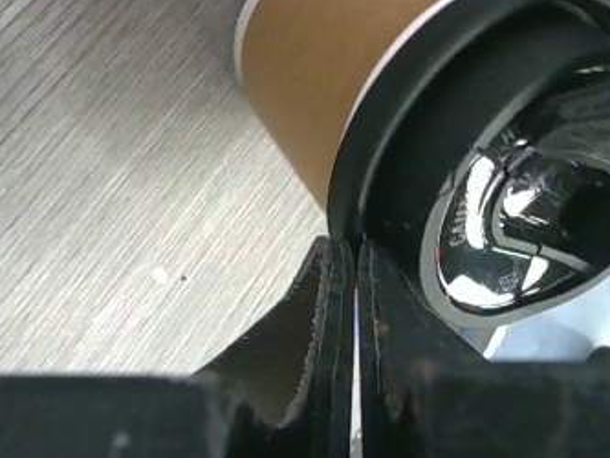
In terms of depth, which comes first from the camera: the surface at (511, 2) or the surface at (321, 330)?
The surface at (321, 330).
Report the depth value at the surface at (533, 334).
582 mm.
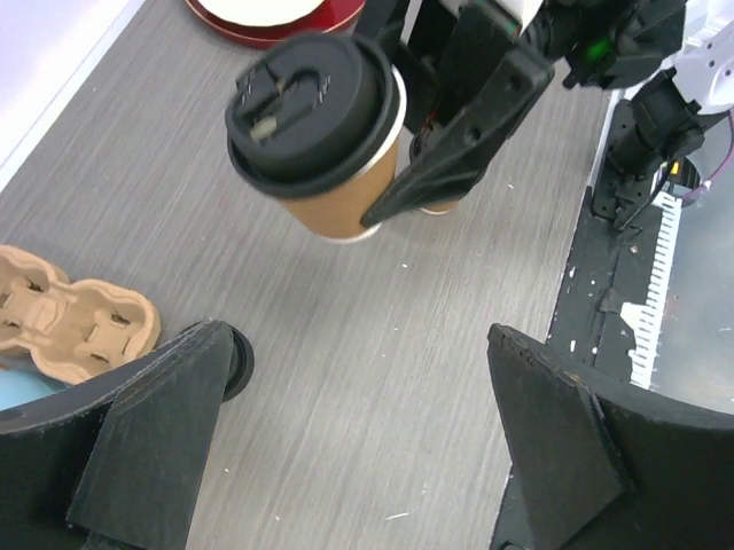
In terms of depth, which comes first from the camera: the surface at (137, 92) or the surface at (329, 41)?
The surface at (329, 41).
Report the depth value at the surface at (140, 395).
89 mm.
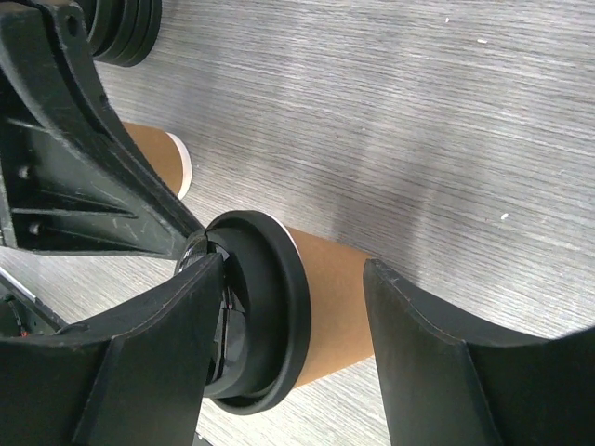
In terms of depth, which comes first from the camera: the surface at (542, 50) or the surface at (365, 235)?
The surface at (542, 50).
Report the depth value at the surface at (561, 55).
169 mm.
